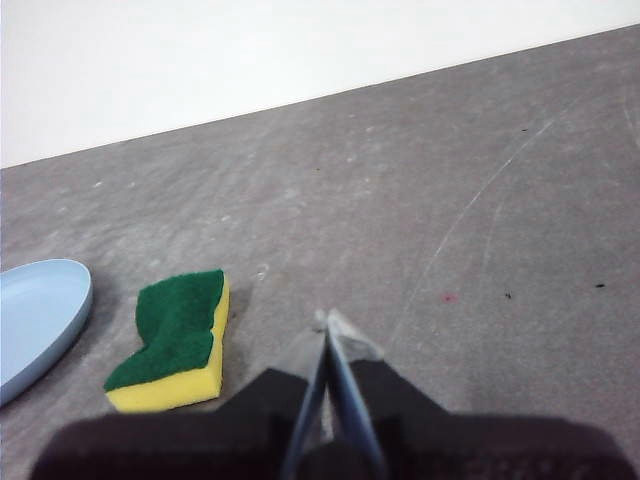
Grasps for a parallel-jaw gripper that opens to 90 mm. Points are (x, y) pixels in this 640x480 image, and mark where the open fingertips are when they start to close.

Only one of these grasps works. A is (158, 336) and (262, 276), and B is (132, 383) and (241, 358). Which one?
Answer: B

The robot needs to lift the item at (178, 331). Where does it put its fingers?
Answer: [[134, 342], [240, 316]]

